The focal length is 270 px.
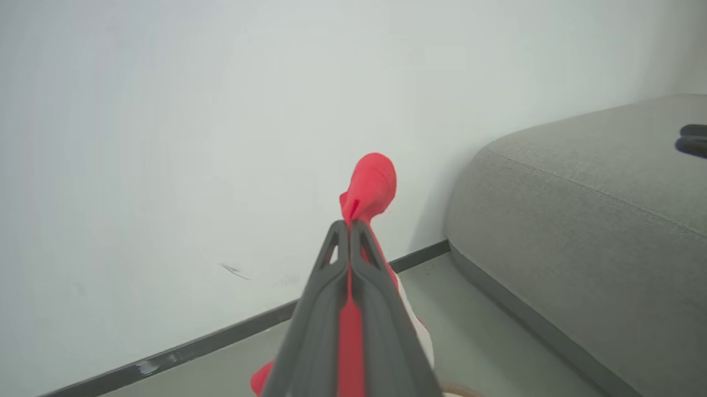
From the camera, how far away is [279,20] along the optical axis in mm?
325

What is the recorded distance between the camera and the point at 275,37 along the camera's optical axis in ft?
1.09

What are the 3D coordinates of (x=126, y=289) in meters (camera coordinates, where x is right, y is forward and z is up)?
(-0.343, 0.402, -0.138)

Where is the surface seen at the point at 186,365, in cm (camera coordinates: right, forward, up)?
(-31.2, 50.2, -31.3)

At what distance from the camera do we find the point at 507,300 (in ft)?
1.68

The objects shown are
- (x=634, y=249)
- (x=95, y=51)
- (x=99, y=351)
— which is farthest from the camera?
(x=99, y=351)

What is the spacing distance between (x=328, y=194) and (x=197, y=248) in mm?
224

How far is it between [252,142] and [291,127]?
5.9cm

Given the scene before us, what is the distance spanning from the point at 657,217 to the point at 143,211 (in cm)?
63.6

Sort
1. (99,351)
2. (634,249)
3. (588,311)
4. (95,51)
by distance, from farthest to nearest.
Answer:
(99,351)
(588,311)
(634,249)
(95,51)

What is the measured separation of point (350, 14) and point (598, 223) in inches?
16.62

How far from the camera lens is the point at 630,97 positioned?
744mm

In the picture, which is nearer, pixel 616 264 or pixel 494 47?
pixel 616 264

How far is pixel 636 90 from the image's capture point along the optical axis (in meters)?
0.75

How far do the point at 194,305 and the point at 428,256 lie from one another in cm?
52.0

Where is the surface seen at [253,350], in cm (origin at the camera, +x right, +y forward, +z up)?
(-19.3, 52.5, -29.4)

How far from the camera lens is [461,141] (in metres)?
0.55

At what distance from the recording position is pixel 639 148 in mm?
375

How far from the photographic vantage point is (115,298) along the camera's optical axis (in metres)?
0.40

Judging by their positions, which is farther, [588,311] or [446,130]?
[446,130]

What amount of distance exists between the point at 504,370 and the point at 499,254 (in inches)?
8.01

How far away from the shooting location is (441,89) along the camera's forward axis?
1.545 feet

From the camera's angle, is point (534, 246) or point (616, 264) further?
point (534, 246)
